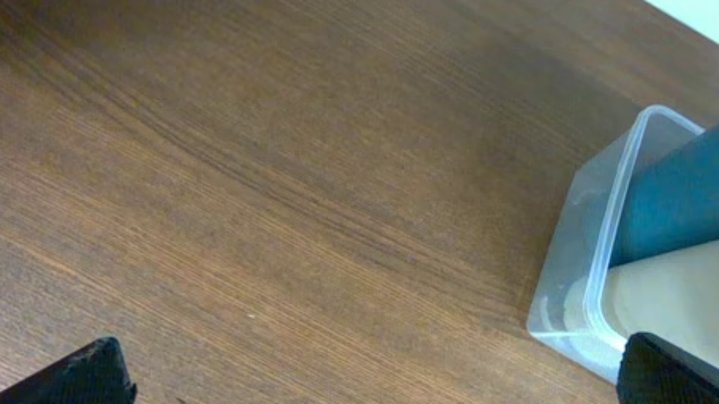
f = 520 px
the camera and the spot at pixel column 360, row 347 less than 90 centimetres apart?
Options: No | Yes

Yes

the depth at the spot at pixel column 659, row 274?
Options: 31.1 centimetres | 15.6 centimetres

31.1 centimetres

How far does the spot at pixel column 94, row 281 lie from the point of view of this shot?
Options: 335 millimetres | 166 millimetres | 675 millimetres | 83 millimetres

335 millimetres

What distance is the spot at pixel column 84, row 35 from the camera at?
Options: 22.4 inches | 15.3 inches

15.3 inches

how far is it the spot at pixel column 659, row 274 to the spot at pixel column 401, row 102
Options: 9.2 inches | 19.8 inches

9.2 inches

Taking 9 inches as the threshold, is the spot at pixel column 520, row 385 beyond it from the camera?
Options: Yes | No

Yes

